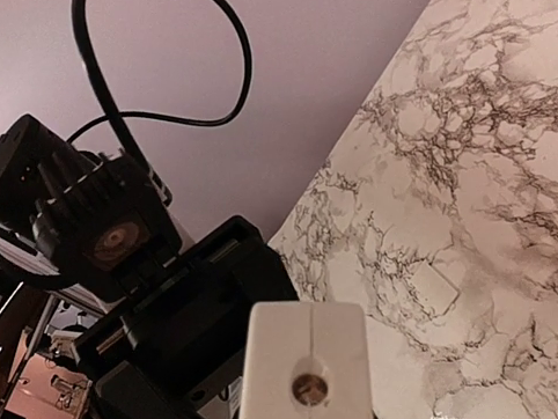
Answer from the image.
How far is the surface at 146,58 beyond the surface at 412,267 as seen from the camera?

296 millimeters

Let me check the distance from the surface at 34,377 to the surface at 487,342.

4364 millimeters

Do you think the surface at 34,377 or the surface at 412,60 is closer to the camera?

the surface at 412,60

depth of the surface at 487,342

245 millimeters

